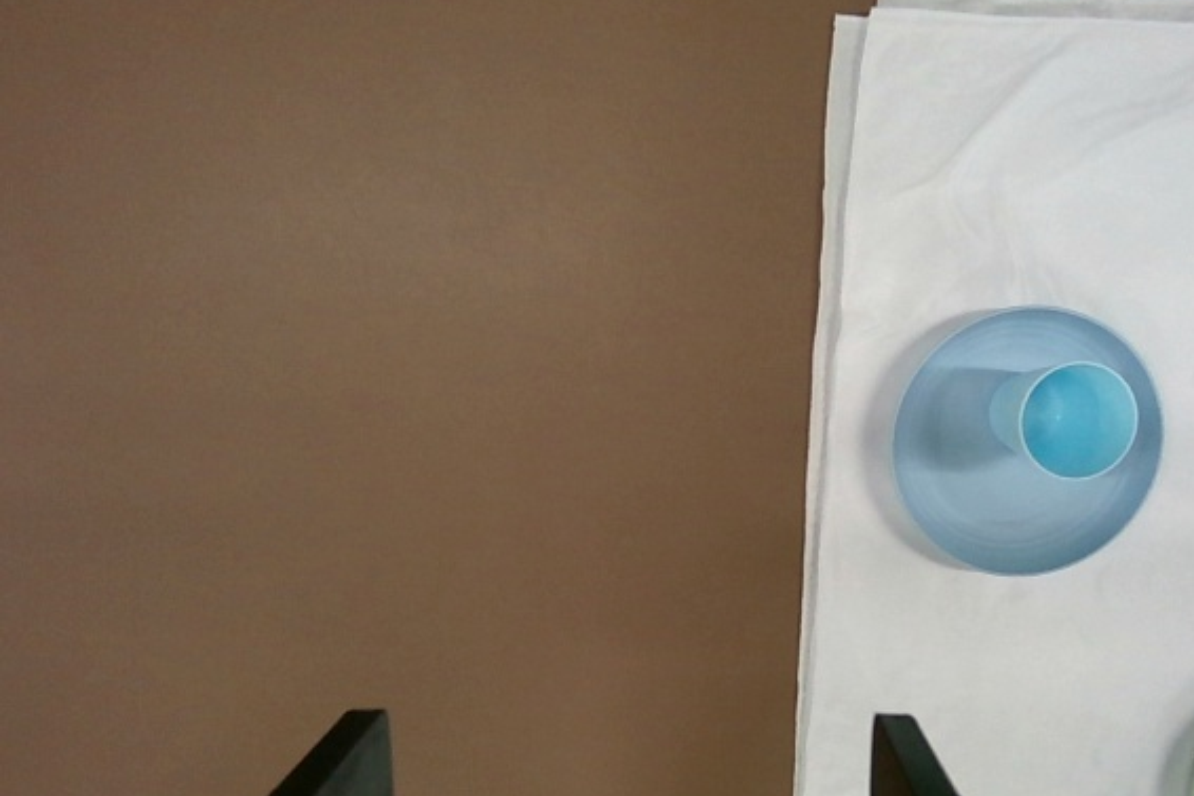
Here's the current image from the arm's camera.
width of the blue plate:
20.0 cm
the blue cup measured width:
9.4 cm
